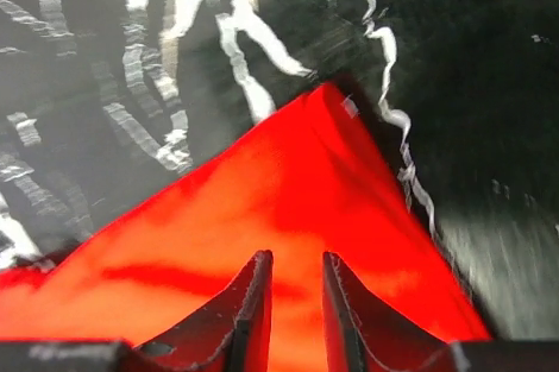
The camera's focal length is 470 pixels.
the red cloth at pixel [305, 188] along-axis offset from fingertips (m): 0.022
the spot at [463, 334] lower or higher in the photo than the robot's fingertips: lower
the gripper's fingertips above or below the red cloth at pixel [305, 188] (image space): below
